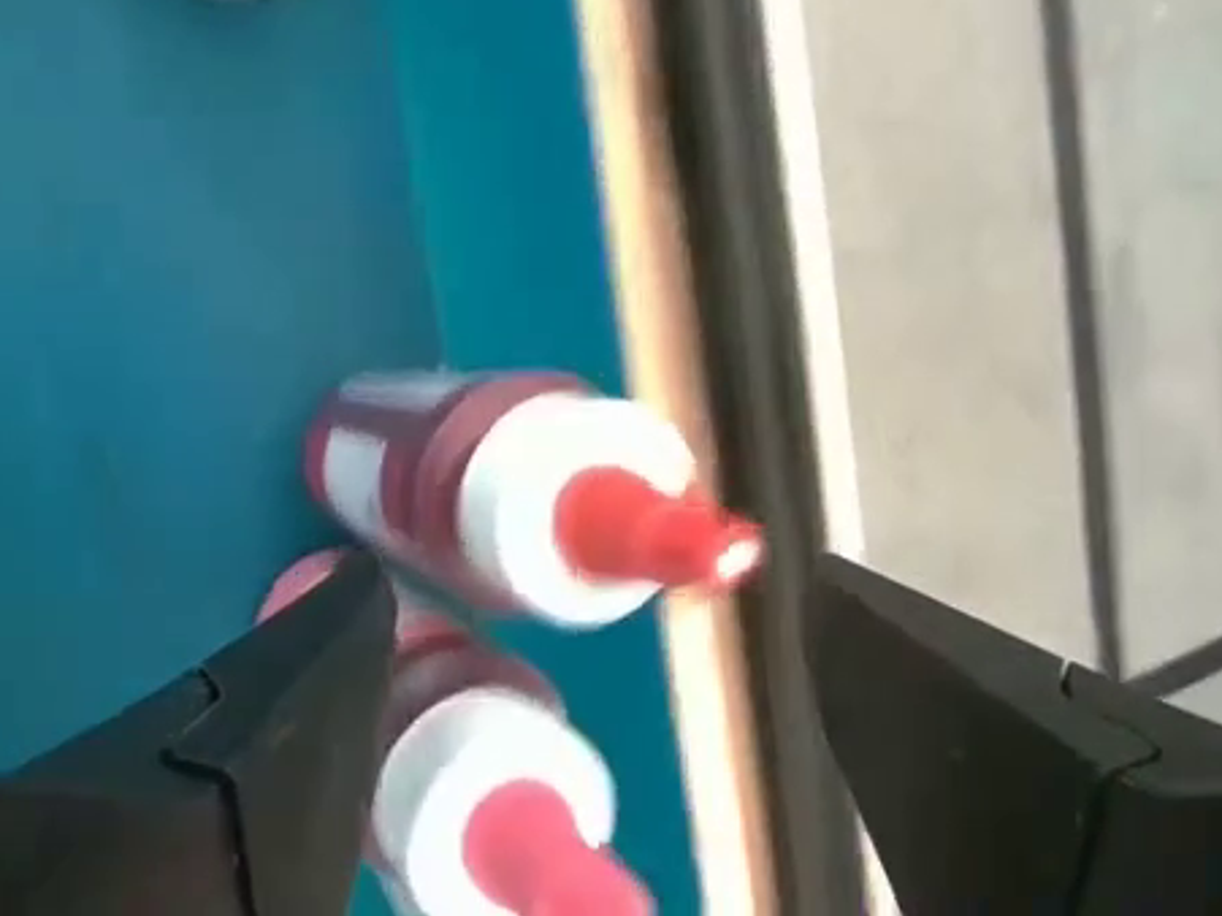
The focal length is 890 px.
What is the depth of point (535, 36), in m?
0.16
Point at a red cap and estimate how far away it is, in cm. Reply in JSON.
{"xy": [635, 535], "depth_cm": 10.3}
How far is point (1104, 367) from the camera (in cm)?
152.9
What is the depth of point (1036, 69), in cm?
144.4
